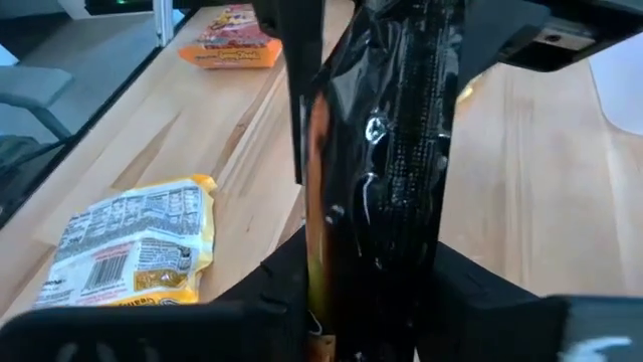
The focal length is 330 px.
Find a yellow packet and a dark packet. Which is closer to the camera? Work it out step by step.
Yellow packet: pixel (133, 257), depth ≈ 23.8 cm
Dark packet: pixel (380, 99), depth ≈ 6.6 cm
Depths: 6.6 < 23.8
Closer to the camera: dark packet
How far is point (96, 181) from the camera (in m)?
0.352
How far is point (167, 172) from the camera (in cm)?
33.4
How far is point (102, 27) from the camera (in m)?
2.336
